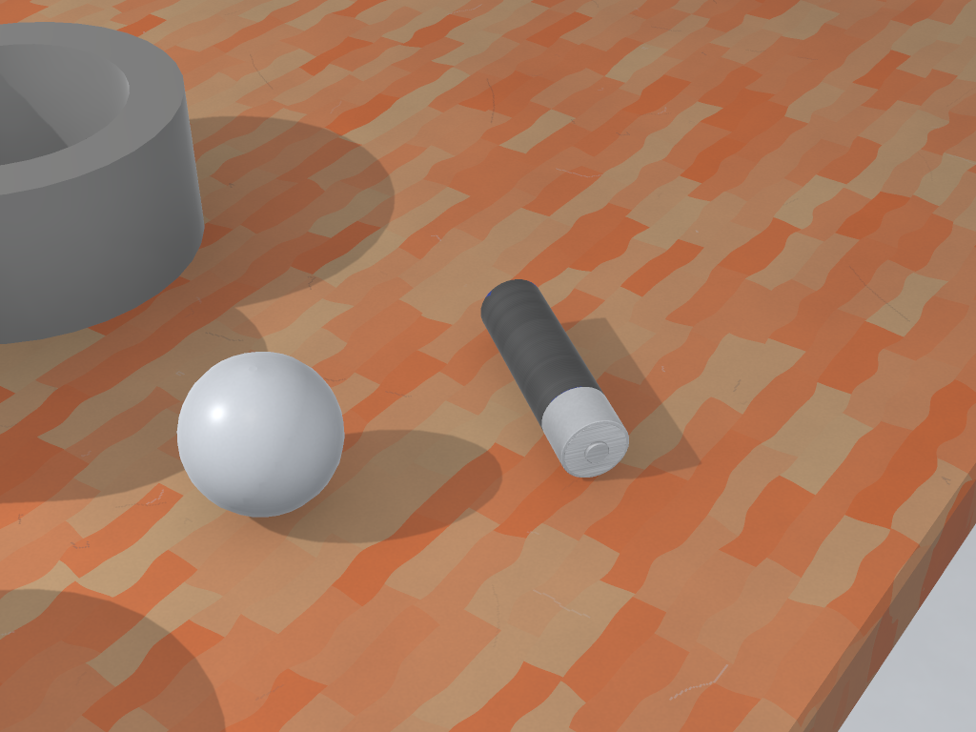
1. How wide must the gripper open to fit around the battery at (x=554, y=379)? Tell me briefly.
Looks like 17mm.
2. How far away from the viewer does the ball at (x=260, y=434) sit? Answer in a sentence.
The camera is 337mm from the ball at (x=260, y=434).
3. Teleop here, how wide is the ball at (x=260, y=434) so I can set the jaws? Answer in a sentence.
My estimate is 39mm.
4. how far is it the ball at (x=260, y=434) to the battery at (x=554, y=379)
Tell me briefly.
Best guess: 80mm.
